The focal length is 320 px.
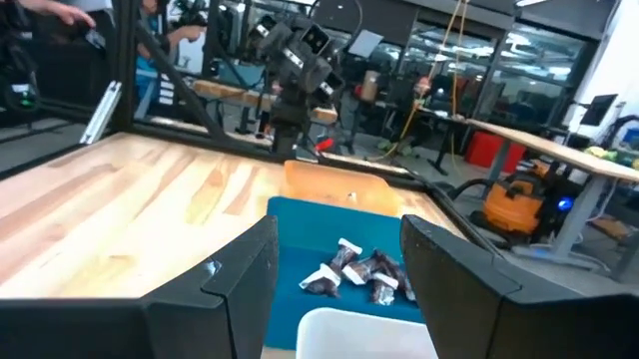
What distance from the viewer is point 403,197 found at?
73.5 cm

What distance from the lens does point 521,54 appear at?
3.956 meters

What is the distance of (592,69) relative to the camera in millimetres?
3790

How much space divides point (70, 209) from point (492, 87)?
444.2cm

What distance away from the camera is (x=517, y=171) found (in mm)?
2914

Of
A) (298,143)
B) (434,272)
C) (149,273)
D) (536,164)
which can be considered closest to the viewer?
(434,272)

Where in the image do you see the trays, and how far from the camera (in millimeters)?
(310, 227), 439 millimeters

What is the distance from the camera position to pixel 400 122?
3724 millimetres

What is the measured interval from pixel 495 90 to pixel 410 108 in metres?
1.268

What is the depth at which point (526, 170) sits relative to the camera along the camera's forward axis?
2985 millimetres

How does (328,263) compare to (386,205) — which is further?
(386,205)

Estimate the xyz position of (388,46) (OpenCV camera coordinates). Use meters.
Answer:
(0.779, -1.435, 3.542)

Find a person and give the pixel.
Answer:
[164,36]

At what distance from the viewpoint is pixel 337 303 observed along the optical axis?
0.884 ft

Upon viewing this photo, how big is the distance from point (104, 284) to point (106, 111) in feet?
1.529

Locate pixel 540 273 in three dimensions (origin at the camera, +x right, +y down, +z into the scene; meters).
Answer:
(1.702, 0.733, 2.458)

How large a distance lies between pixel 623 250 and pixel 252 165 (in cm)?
366.4

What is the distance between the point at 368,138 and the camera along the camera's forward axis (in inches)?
150.31

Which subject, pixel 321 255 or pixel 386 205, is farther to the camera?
pixel 386 205
